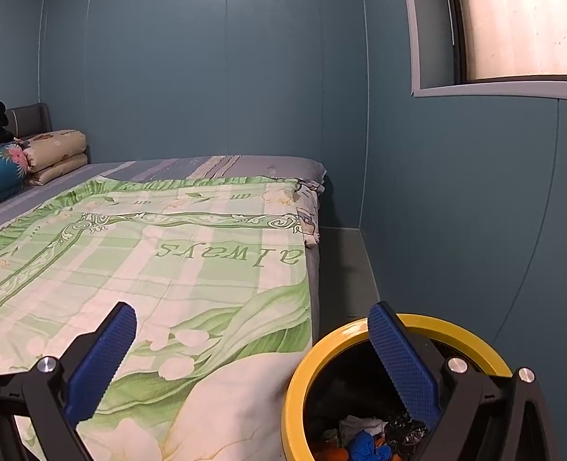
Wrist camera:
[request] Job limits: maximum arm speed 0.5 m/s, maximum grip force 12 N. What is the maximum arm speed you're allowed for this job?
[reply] 0.5 m/s
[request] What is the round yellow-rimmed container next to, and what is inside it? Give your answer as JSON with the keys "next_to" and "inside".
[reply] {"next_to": "the bed", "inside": "crumpled items, including blue, orange, whitish and black ones"}
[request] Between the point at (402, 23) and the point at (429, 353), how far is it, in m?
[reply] about 1.171 m
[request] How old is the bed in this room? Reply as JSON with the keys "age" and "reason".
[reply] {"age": null, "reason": "The bed's age can't be told from a photo."}
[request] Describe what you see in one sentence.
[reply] My two gripper fingers are in front of a bed with a green and white floral cover, with a yellow-rimmed bin beside it in a room with blue-gray walls.
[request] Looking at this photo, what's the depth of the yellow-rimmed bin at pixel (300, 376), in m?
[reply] about 0.266 m
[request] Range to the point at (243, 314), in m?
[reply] about 0.454 m
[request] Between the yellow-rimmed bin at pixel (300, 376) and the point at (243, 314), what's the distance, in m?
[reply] about 0.206 m
